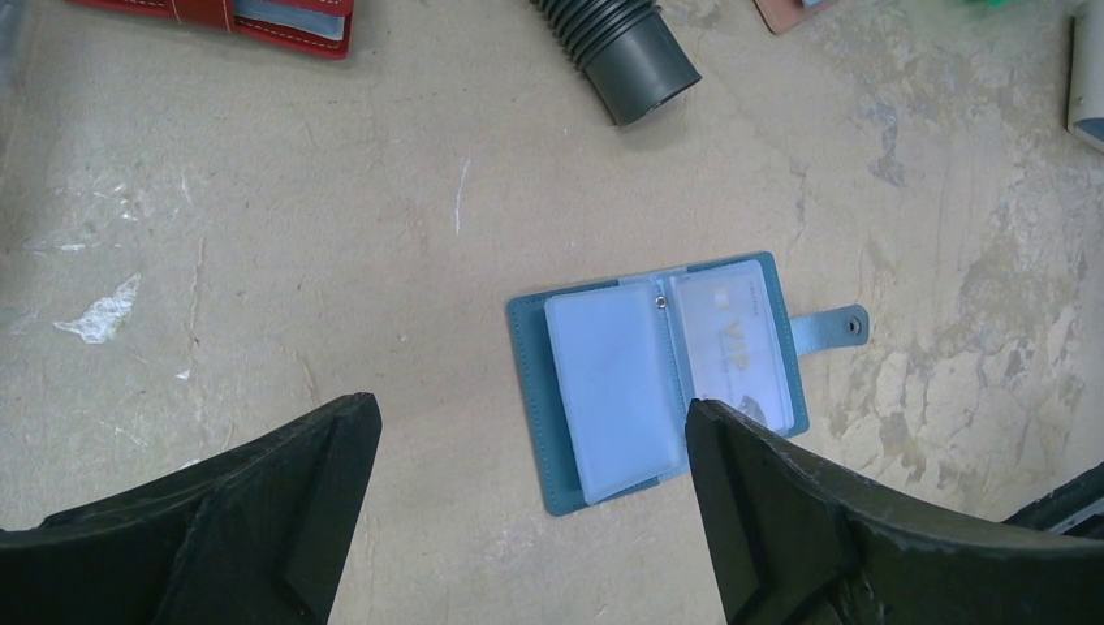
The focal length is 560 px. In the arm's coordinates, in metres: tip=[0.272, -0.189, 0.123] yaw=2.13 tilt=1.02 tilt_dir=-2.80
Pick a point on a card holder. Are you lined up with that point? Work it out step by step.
Card holder: at (606, 391)
Spot straight below the gripper: (458, 402)
Offset right in the image ~ 0.067 m
Offset up in the image ~ 0.005 m
Image right, in the arm's axes = (cos(yaw), sin(yaw)) = (cos(2.13), sin(2.13)) = (-0.531, 0.848)
Image up, in the arm's axes = (-sin(yaw), cos(yaw)) = (-0.848, -0.531)
Move = offset right * image right + offset up * image up = 0.067 * (-0.531, 0.848) + 0.005 * (-0.848, -0.531) = (-0.040, 0.054) m
Target = tip + move = (0.272, -0.189) + (-0.040, 0.054) = (0.232, -0.135) m
Length of the move = sqrt((-0.040)**2 + 0.054**2) = 0.067 m
Lined up (within 0.02 m)? 0.067 >= 0.02, so no
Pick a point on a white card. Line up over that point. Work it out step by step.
White card: at (736, 345)
Spot straight below the gripper: (458, 402)
Offset right in the image ~ 0.144 m
Offset up in the image ~ 0.030 m
Image right, in the arm's axes = (cos(yaw), sin(yaw)) = (cos(2.13), sin(2.13)) = (-0.531, 0.848)
Image up, in the arm's axes = (-sin(yaw), cos(yaw)) = (-0.848, -0.531)
Move = offset right * image right + offset up * image up = 0.144 * (-0.531, 0.848) + 0.030 * (-0.848, -0.531) = (-0.102, 0.106) m
Target = tip + move = (0.272, -0.189) + (-0.102, 0.106) = (0.170, -0.083) m
Length of the move = sqrt((-0.102)**2 + 0.106**2) = 0.147 m
Lined up to begin with (within 0.02 m)? 0.147 >= 0.02, so no
